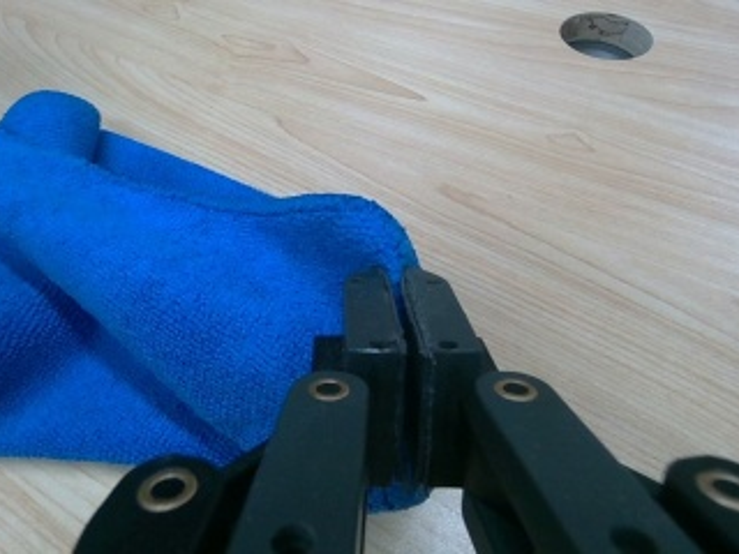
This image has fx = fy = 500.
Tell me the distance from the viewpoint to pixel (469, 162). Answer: 0.229 m or so.
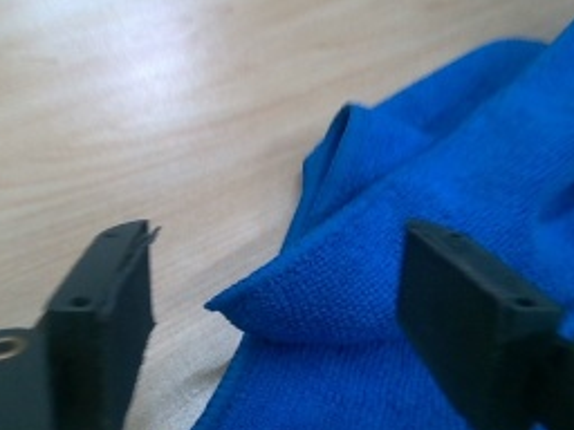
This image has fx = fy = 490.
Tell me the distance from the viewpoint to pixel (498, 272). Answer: 0.082 m or so.
